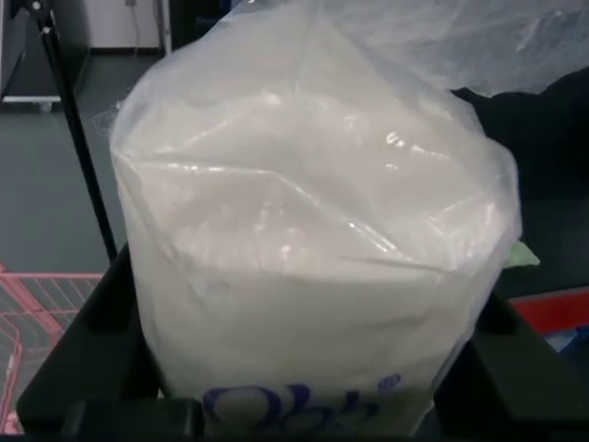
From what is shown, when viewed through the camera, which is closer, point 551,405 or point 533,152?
point 551,405

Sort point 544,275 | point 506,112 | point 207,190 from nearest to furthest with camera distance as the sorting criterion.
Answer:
1. point 207,190
2. point 544,275
3. point 506,112

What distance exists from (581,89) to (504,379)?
80.1 cm

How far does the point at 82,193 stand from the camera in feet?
5.792

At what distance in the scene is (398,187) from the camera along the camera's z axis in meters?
0.074

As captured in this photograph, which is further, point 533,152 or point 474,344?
point 533,152

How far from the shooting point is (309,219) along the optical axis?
0.227 ft

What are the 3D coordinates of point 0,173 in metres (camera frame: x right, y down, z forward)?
(-1.396, -0.225, 1.778)

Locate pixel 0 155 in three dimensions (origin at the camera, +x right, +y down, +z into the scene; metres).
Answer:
(-1.467, -0.329, 1.870)

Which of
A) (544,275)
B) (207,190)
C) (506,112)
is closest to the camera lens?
(207,190)

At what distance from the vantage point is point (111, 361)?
7.7 centimetres

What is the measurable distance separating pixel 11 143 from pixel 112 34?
111.3 cm

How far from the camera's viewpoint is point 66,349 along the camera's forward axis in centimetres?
7.8

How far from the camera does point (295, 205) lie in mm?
70

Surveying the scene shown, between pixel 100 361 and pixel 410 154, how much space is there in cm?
7.2

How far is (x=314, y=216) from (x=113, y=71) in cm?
311.7

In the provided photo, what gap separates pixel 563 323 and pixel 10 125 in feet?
8.249

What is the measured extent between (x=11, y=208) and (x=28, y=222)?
0.136 m

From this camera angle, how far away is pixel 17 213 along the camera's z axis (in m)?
1.625

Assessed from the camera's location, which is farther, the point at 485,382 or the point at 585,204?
the point at 585,204

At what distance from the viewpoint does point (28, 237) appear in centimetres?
154.7

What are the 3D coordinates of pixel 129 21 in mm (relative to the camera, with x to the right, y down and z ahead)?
(-1107, -1338, 2606)

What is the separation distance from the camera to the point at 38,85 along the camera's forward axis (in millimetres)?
1993
